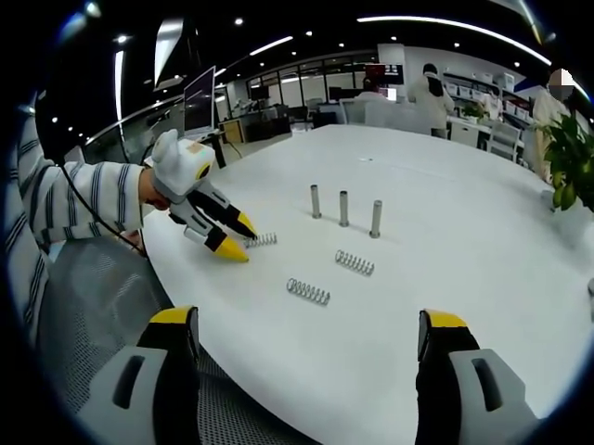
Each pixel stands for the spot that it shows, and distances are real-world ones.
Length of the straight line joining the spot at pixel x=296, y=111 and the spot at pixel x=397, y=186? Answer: Just about 521.0 cm.
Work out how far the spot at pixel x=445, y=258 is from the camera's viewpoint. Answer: Approximately 22.8 cm.
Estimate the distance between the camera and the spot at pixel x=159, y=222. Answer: Approximately 42.2 cm.
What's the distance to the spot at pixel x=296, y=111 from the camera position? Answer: It's 464.2 cm away.
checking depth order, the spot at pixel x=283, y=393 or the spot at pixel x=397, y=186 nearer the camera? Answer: The nearer one is the spot at pixel x=283, y=393.
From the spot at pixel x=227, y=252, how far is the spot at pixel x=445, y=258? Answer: ~31.0 cm
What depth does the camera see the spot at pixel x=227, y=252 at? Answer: The depth is 25.8 cm.
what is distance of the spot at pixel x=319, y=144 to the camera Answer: It's about 76.6 cm away.
